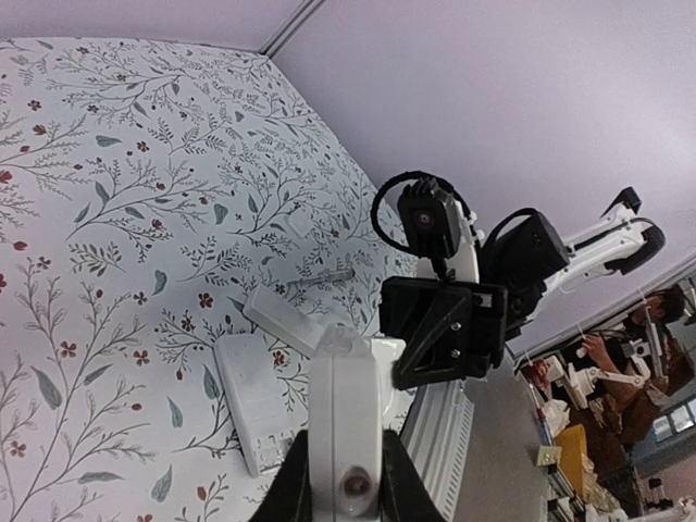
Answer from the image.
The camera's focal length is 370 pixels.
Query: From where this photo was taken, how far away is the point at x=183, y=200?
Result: 38.5 cm
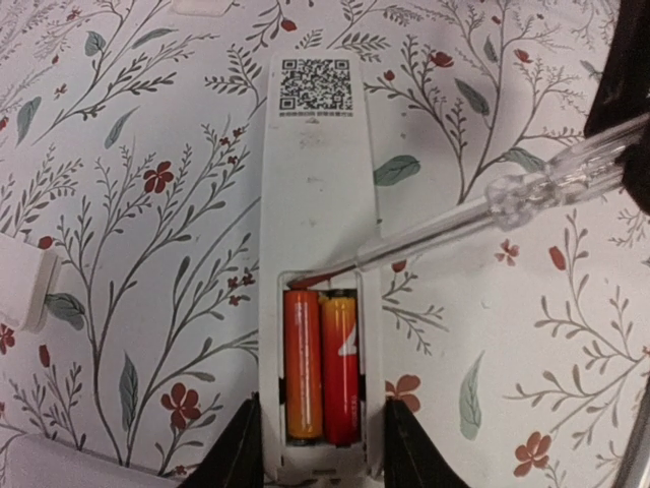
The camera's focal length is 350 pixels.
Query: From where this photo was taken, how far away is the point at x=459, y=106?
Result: 14.1 cm
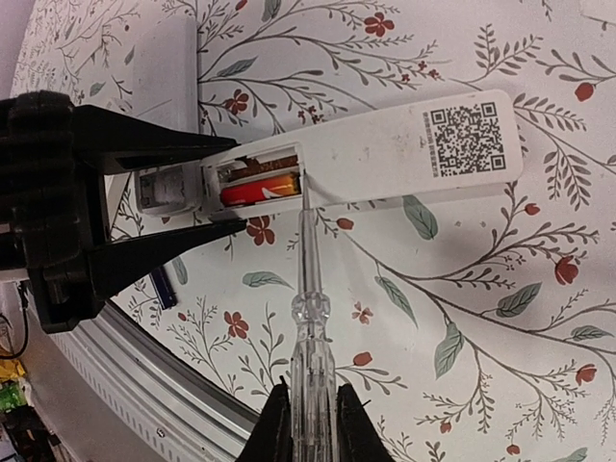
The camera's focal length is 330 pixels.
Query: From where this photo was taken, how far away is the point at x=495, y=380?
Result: 13.0 cm
